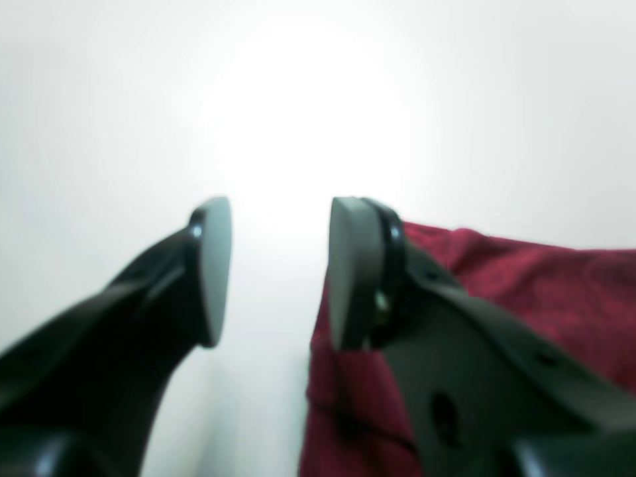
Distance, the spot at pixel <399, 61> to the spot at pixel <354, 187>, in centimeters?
8.7
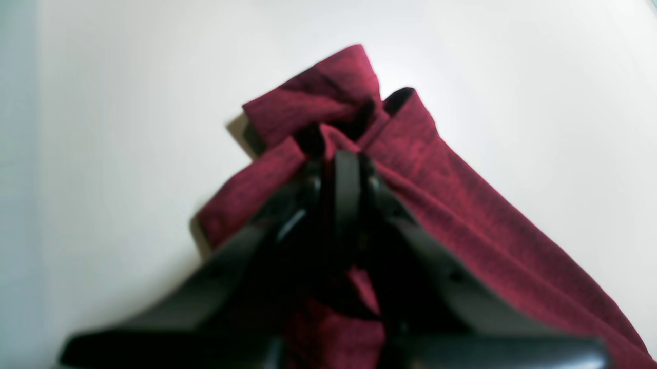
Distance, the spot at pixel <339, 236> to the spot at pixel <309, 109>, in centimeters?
6.5
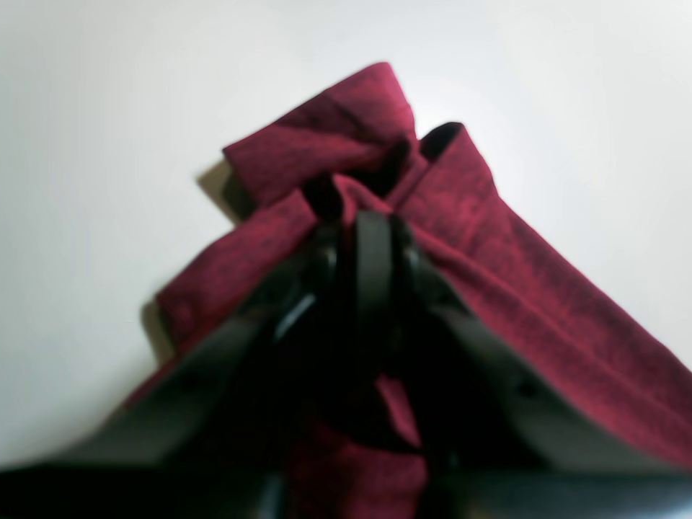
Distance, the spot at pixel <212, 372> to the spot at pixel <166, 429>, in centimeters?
1.3
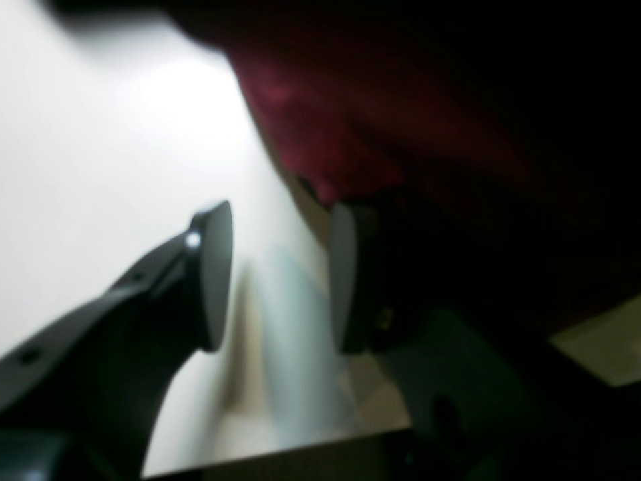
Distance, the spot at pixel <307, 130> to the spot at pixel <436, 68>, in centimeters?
4.9
